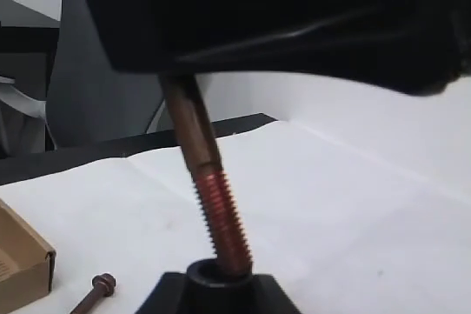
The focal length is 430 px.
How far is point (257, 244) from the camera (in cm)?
45.4
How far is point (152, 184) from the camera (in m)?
0.529
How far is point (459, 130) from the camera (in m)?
0.656
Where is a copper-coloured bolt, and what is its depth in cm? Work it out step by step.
Pixel: (195, 135)
Edge pixels: (176, 76), (241, 276)
Size in pixels = sqrt((241 - 176)^2 + (276 - 76)^2) = 210 px
Physical size: about 5.2 cm
Depth = focal length * physical size / size in pixels = 430 * 5.2 / 210 = 10.6 cm
